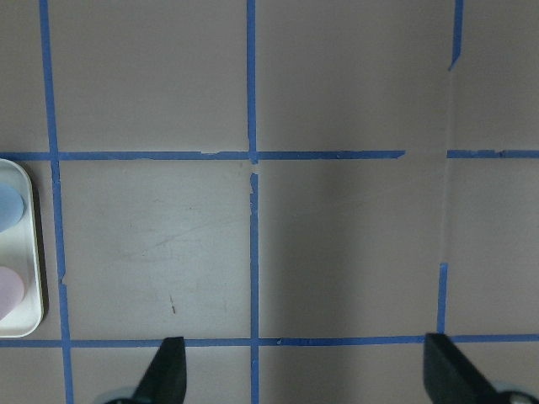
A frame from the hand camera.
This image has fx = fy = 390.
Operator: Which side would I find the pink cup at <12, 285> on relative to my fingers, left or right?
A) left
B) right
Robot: A
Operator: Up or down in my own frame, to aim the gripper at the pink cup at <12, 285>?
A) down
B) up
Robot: A
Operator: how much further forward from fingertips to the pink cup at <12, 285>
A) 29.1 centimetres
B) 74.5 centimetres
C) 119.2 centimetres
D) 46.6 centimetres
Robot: A
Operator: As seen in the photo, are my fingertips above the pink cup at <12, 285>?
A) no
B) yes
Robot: A
